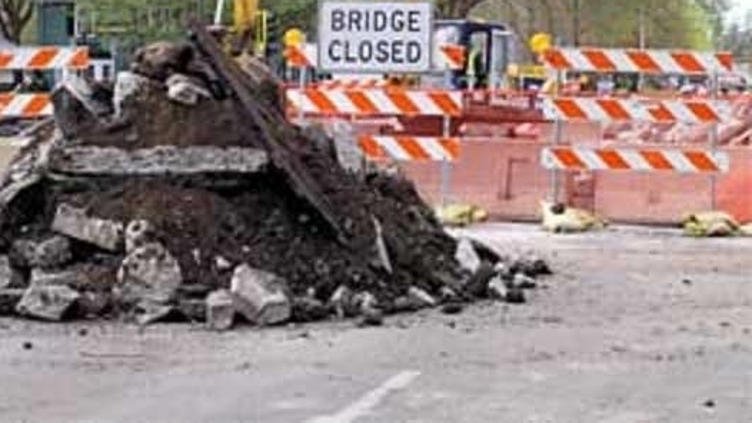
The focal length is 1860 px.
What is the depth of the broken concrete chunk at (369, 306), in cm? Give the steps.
Edges: (369, 292), (369, 326)
Physical size ≈ 21.8 cm
Size in the image = 326 − 292 = 34 px
Depth = focal length × physical size / size in the image = 1860 × 21.8 / 34 = 1192.6 cm
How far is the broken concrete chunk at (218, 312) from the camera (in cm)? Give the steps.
Edges: (220, 288), (220, 330)
Physical size ≈ 26.8 cm
Size in the image = 330 − 288 = 42 px
Depth = focal length × physical size / size in the image = 1860 × 26.8 / 42 = 1186.9 cm
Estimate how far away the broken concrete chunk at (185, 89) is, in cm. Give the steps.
Edges: (164, 83), (212, 98)
Physical size ≈ 37.4 cm
Size in the image = √((212 − 164)² + (98 − 83)²) = 50 px
Depth = focal length × physical size / size in the image = 1860 × 37.4 / 50 = 1391.3 cm
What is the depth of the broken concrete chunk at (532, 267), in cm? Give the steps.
Edges: (511, 270), (552, 270)
Physical size ≈ 33.0 cm
Size in the image = 552 − 511 = 41 px
Depth = focal length × physical size / size in the image = 1860 × 33.0 / 41 = 1497.1 cm
